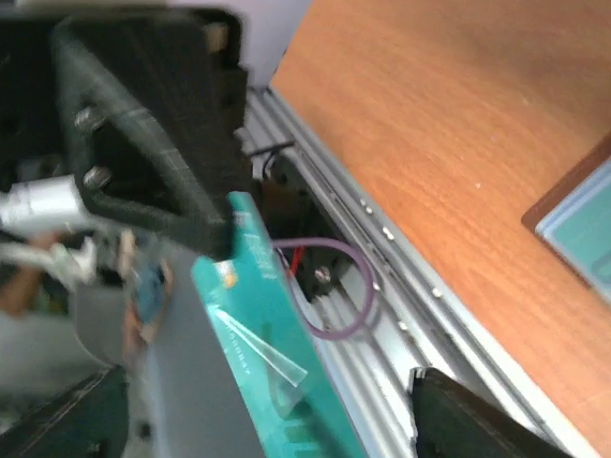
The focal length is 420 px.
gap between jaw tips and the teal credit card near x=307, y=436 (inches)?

0.7 inches

